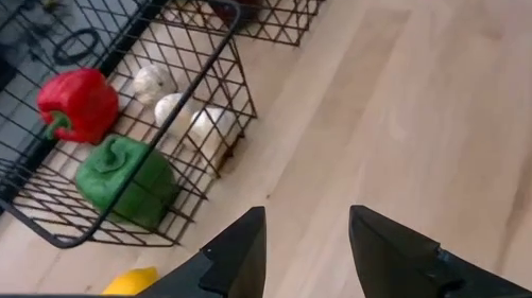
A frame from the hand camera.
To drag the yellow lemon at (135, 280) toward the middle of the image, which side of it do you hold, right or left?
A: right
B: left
A: right
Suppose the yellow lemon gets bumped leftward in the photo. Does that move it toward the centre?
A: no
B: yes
A: no
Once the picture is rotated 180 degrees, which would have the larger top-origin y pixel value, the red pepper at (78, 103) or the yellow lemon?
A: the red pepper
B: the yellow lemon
A: the red pepper
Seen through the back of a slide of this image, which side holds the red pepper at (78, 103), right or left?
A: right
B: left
A: right
